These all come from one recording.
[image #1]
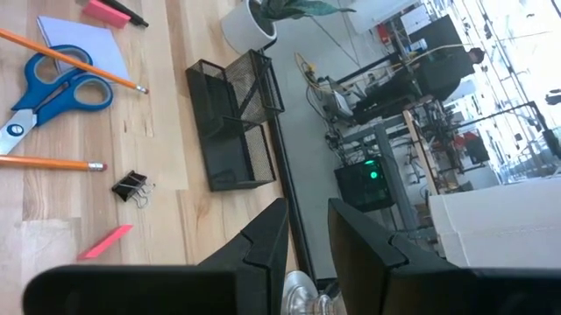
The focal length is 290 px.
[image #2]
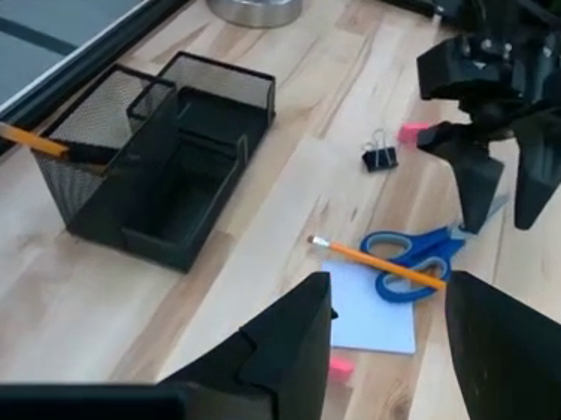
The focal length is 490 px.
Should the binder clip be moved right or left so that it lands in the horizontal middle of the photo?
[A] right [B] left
[B]

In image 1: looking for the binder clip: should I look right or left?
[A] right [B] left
[B]

